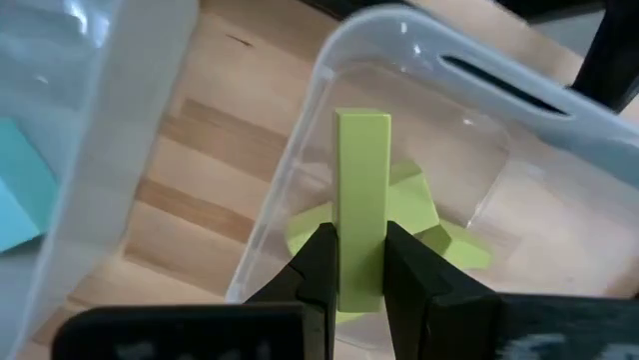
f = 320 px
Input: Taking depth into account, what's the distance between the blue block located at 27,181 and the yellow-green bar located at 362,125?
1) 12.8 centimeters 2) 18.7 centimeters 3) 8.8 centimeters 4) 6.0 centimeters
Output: 2
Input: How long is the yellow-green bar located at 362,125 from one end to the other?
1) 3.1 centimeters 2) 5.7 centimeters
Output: 2
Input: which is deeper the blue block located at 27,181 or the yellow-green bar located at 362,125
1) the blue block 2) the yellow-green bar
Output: 1
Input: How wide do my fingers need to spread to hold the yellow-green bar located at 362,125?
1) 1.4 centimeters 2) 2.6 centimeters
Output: 1
